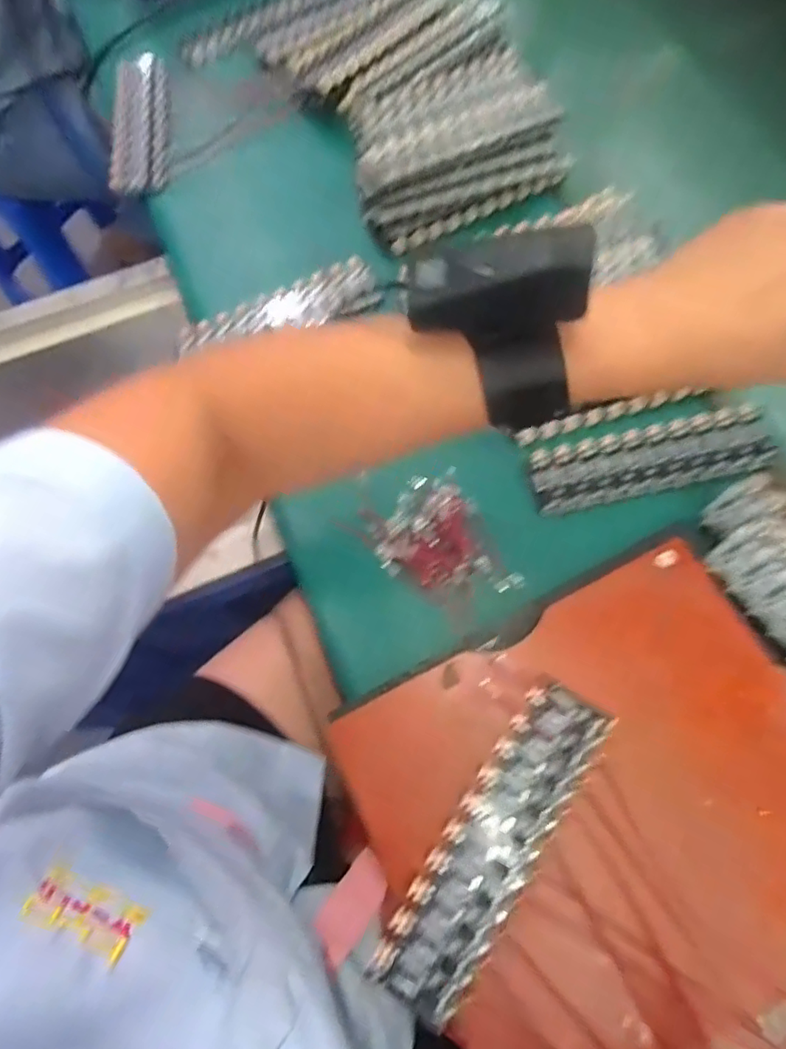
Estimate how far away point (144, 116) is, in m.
0.51
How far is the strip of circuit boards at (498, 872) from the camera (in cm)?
29.0
